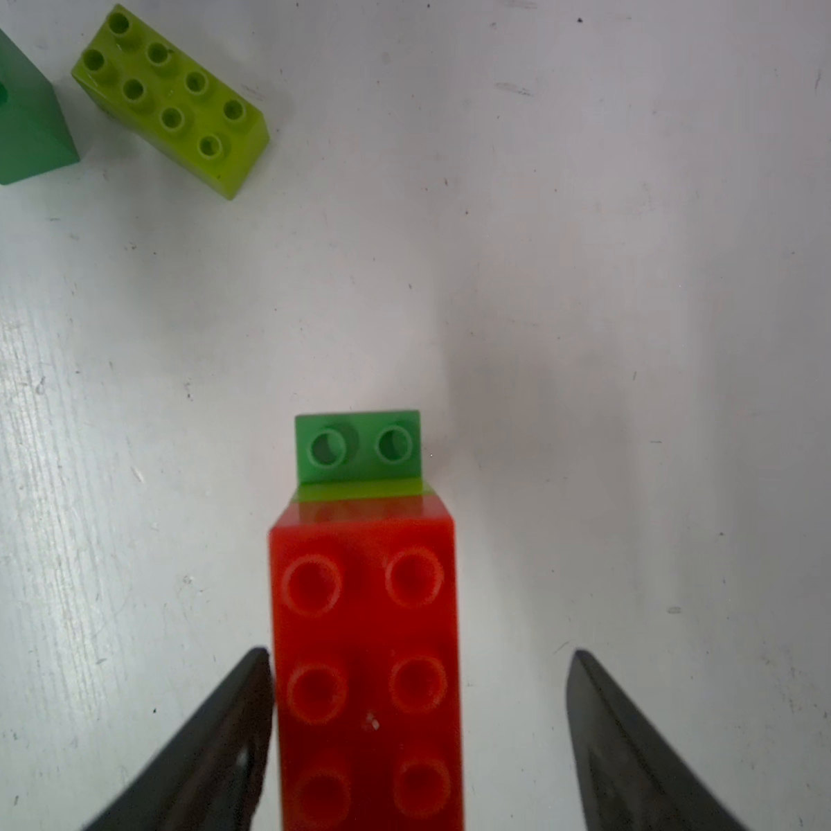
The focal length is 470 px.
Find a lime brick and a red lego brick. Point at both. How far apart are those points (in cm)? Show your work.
Lime brick: at (148, 84), depth ≈ 17.9 cm
Red lego brick: at (360, 555), depth ≈ 7.7 cm
Offset in the image plane ≈ 16.8 cm
Depth offset = 17.9 - 7.7 = 10.2 cm
Straight-line distance = sqrt(offset in the image plane^2 + depth offset^2) = sqrt(16.8^2 + 10.2^2) = 19.7 cm
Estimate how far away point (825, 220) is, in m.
0.250
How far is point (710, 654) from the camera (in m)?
0.245
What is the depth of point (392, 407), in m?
0.216
